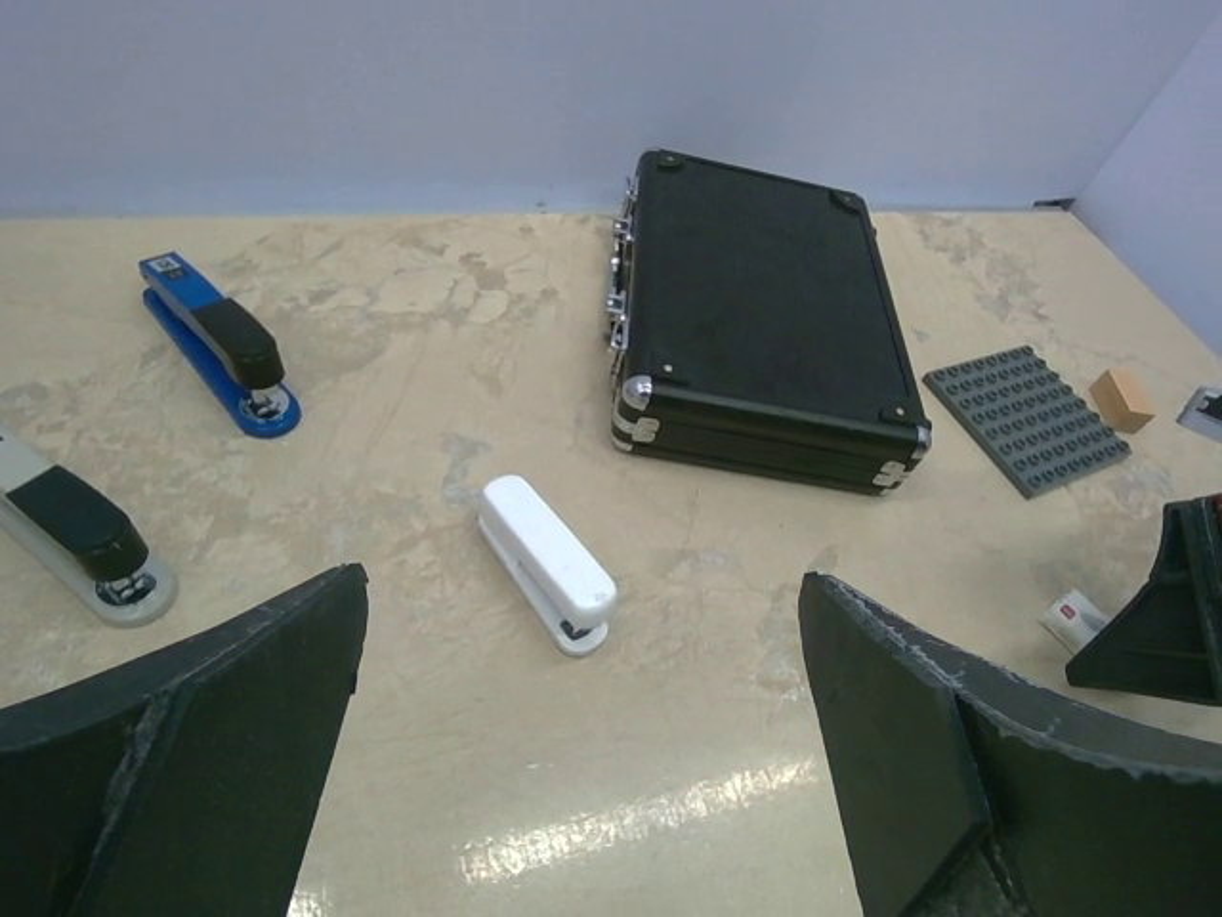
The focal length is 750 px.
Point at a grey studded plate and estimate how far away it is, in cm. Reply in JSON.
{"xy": [1028, 421], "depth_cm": 59.8}
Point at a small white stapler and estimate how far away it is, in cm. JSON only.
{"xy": [569, 591], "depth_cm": 37.7}
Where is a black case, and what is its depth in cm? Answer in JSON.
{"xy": [760, 354], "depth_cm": 49.8}
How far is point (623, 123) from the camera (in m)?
0.638
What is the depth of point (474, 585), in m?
0.422
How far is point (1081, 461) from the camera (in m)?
0.582
